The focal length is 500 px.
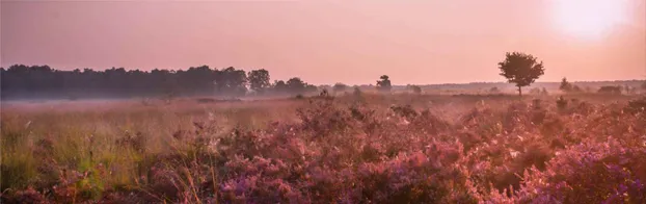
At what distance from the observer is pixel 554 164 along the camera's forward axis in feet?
12.6

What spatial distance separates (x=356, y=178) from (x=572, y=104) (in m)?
13.5

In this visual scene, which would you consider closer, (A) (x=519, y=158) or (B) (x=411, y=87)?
(A) (x=519, y=158)

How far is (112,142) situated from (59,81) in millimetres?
44121

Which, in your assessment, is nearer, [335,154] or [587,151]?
[587,151]

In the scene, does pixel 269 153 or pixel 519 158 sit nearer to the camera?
pixel 519 158

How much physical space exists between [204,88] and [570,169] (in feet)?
172

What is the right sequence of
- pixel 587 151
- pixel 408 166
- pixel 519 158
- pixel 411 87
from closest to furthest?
1. pixel 587 151
2. pixel 408 166
3. pixel 519 158
4. pixel 411 87

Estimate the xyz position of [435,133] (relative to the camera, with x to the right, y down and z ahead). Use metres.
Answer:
(2.18, 0.61, 9.63)

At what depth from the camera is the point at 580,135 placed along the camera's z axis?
6668 millimetres

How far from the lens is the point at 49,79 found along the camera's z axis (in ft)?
153

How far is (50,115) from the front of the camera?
16.4 metres

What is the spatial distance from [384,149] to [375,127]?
1.58 m

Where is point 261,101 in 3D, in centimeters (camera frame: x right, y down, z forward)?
(-344, -3, 2780)

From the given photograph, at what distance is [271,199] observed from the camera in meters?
4.42

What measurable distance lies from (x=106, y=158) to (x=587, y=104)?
12520 millimetres

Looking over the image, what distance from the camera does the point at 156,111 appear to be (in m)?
18.4

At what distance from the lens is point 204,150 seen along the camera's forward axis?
8258mm

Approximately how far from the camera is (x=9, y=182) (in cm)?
705

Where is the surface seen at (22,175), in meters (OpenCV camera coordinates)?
(-4.35, 1.06, 7.21)

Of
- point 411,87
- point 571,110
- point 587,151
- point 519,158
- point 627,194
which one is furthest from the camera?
point 411,87

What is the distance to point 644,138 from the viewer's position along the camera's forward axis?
4.89m

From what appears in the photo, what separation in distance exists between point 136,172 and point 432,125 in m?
5.90
